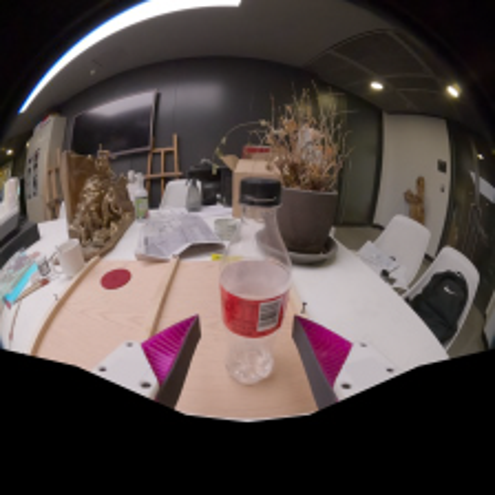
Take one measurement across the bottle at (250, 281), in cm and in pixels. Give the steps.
Real size ≈ 5.7 cm
Edges: (219, 281), (290, 281)
Apparent size = 290 − 219 = 71 px
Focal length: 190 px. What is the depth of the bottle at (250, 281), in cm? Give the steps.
Depth = focal length × real size ÷ apparent size = 190 × 5.7 ÷ 71 = 15.3 cm
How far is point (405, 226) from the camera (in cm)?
96.9
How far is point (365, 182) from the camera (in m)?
3.069
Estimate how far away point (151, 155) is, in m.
2.045
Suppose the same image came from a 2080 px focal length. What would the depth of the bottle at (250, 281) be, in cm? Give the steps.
Depth = focal length × real size ÷ apparent size = 2080 × 5.7 ÷ 71 = 167.0 cm
